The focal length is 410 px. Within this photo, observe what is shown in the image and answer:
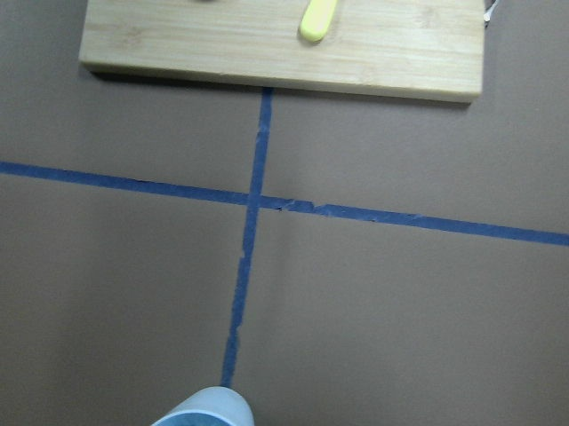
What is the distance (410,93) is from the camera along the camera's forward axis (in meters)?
0.34

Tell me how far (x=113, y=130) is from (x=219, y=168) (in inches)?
3.75

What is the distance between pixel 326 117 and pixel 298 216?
8.8 cm

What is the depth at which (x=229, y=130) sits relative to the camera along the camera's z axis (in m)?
0.35

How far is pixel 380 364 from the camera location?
0.33 meters

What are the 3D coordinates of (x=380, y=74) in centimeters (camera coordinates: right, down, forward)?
(7.7, -11.1, 33.3)

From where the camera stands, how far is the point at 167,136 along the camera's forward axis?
1.136ft

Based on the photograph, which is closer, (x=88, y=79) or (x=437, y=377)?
(x=437, y=377)

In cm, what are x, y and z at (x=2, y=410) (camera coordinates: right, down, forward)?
(-22.3, 15.7, 32.1)

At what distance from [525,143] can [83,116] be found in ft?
1.23

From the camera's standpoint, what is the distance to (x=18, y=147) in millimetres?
345

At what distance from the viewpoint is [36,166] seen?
1.126 feet

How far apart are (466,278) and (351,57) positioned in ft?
0.66

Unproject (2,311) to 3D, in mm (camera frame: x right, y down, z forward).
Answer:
(-228, 81, 330)

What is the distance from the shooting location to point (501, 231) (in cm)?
33.7

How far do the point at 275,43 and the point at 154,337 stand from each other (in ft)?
0.84

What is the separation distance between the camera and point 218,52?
335mm

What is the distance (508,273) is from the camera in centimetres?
33.3

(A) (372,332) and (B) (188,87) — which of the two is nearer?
(A) (372,332)

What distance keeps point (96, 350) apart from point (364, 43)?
1.077 feet
